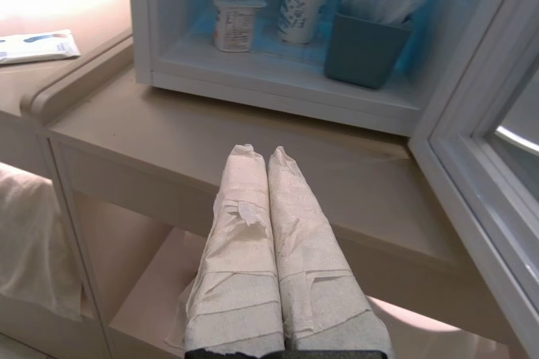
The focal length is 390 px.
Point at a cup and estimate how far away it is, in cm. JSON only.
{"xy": [294, 9], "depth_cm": 50.2}
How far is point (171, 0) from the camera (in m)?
0.448
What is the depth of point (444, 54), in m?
0.401
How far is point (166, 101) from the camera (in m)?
0.494
